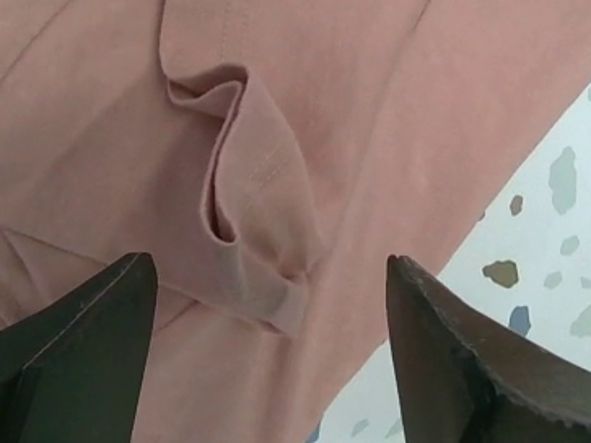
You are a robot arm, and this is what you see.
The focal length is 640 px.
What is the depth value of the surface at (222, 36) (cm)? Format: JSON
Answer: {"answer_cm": 18.8}
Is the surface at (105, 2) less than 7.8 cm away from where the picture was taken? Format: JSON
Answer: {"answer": false}
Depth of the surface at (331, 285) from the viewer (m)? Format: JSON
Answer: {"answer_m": 0.222}
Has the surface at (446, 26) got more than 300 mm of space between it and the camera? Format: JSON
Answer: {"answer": false}
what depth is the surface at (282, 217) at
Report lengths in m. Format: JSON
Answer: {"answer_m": 0.178}
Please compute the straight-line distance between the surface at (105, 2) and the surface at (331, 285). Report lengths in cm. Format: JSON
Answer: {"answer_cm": 11.7}
